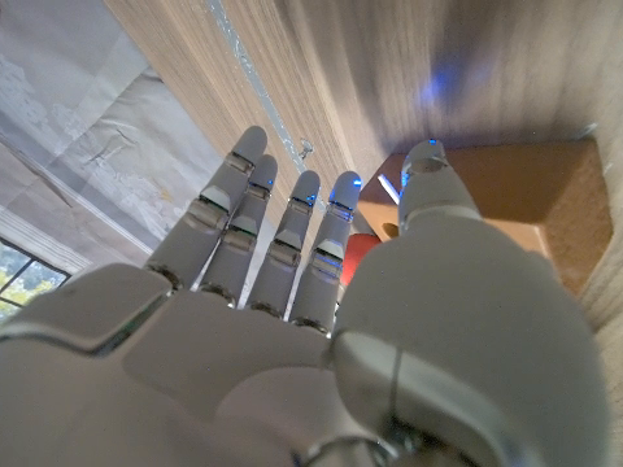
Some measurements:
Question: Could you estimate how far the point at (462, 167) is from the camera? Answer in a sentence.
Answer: The distance from the camera to the point at (462, 167) is 0.148 meters.

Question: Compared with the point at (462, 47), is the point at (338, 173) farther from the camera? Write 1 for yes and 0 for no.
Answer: 1

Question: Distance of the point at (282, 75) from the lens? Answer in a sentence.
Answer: The distance between the lens and the point at (282, 75) is 0.210 meters.

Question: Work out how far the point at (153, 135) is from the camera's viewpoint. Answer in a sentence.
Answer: The camera's distance to the point at (153, 135) comes out to 0.427 meters.

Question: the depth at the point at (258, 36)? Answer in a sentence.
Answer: The distance from the camera to the point at (258, 36) is 0.195 meters.

